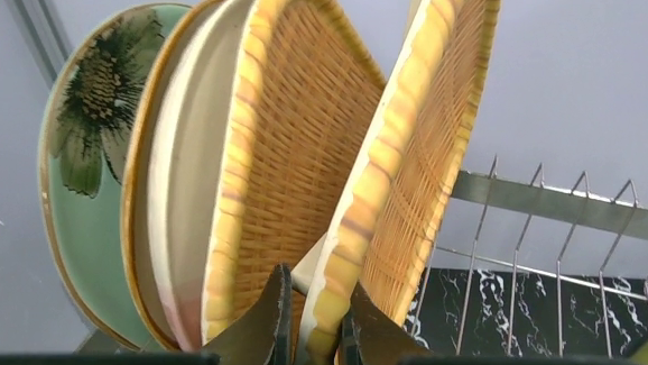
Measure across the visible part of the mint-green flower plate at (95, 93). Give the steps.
Actual size ≈ 14.0 cm
Edge pixels: (93, 321), (119, 13)
Apparent size = √((119 − 93)² + (321 − 13)²) = 309 px
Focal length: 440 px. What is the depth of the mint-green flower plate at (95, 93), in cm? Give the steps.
Distance from the camera = focal length × actual size ÷ apparent size = 440 × 14.0 ÷ 309 = 19.9 cm
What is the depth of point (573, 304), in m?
0.683
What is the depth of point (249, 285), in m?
0.167
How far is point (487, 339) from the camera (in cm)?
64.1
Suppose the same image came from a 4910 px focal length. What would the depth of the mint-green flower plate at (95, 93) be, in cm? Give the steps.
Distance from the camera = focal length × actual size ÷ apparent size = 4910 × 14.0 ÷ 309 = 222.5 cm
